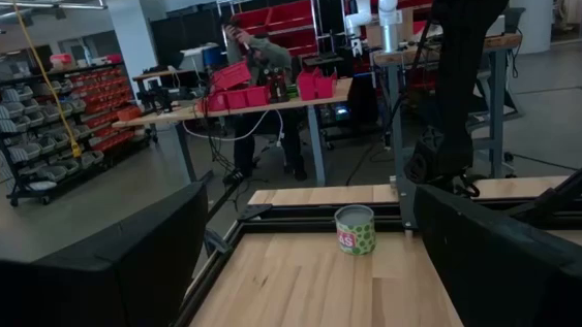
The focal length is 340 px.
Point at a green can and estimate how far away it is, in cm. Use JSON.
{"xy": [355, 229], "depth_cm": 53.0}
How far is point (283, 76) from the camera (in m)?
2.31
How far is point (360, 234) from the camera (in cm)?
53.2
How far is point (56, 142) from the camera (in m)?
3.54
